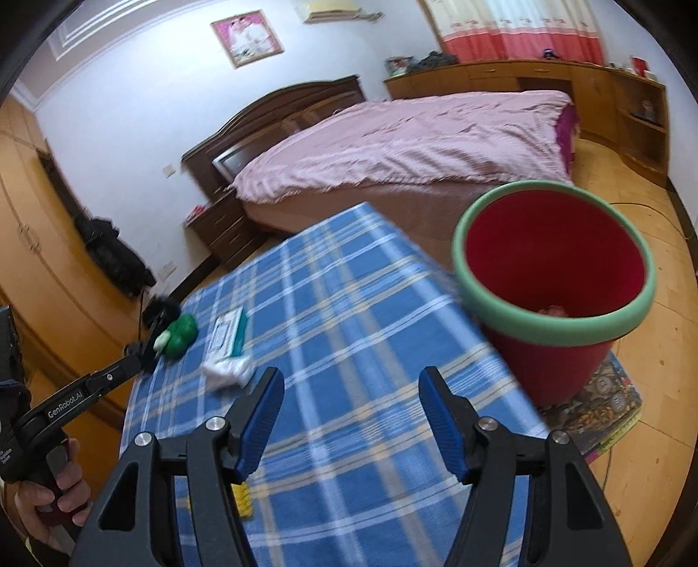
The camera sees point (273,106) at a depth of 1.9 m.
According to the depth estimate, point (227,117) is 1.7 m from the camera.
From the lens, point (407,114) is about 1.4 m away.
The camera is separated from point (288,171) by 1.3 m.
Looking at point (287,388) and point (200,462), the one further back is point (287,388).
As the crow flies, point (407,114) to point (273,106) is 1.3 m.
